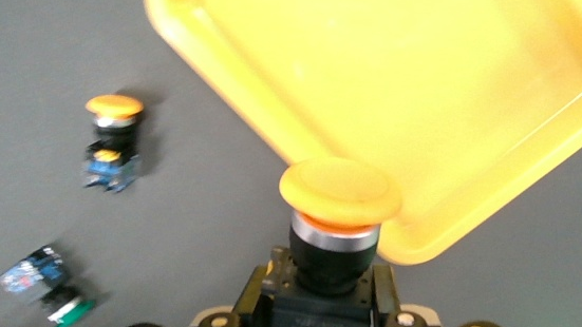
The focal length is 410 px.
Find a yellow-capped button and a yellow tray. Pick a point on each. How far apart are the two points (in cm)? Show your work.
Yellow-capped button: at (339, 191), depth ≈ 13.3 cm
Yellow tray: at (420, 37), depth ≈ 34.2 cm
Gap across the image ≈ 12.7 cm
Depth gap = 34.2 − 13.3 = 20.9 cm
Total distance = √(gap across the image² + depth gap²) = √(12.7² + 20.9²) = 24.5 cm
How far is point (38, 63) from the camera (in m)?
0.348
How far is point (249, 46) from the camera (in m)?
0.343
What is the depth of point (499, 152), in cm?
37.5
